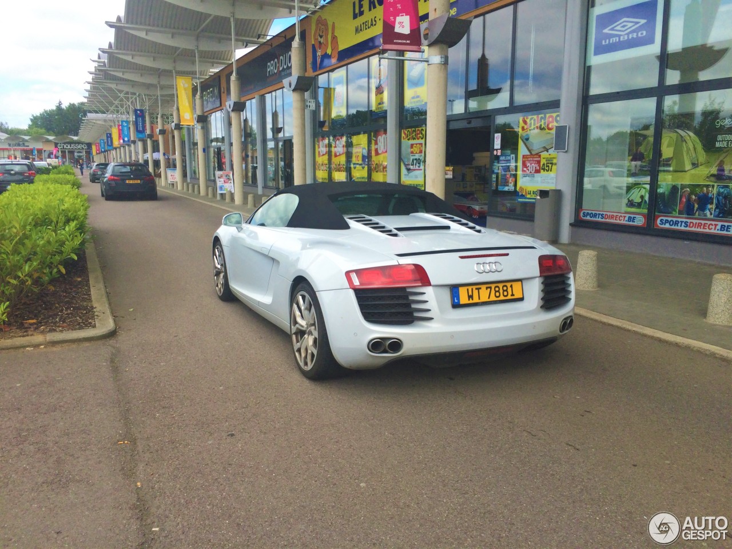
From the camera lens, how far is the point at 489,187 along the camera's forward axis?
45.5 ft

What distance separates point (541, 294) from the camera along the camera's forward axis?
4.27 meters

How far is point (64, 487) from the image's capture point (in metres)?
2.99

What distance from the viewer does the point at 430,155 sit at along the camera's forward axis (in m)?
10.5

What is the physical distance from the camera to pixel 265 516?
2.73 metres

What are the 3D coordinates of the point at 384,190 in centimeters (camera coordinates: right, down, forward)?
(17, -78, 562)

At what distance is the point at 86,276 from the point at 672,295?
7482 mm

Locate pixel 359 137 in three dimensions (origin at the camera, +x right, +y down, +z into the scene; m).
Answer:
(-0.21, -4.39, 19.42)

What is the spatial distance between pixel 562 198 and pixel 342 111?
1080 centimetres

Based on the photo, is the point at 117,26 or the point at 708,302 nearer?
the point at 708,302

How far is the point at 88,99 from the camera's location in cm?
6519

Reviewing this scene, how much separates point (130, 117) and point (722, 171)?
64.5 meters

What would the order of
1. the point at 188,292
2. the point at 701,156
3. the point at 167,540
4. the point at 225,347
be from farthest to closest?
the point at 701,156 → the point at 188,292 → the point at 225,347 → the point at 167,540

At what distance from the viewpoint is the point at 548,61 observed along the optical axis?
39.2 ft

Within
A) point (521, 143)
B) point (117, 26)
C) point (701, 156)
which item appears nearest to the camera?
point (701, 156)

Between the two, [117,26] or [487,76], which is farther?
[117,26]

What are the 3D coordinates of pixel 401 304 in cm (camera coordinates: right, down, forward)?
(23, 20, 394)

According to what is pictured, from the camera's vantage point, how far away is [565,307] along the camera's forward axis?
446 cm

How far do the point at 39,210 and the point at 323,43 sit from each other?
51.9 ft

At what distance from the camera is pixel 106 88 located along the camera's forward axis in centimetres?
5591

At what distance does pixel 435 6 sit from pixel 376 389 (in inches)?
305

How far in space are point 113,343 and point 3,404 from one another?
1.44m

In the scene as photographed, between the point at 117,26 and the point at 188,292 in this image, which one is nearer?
the point at 188,292
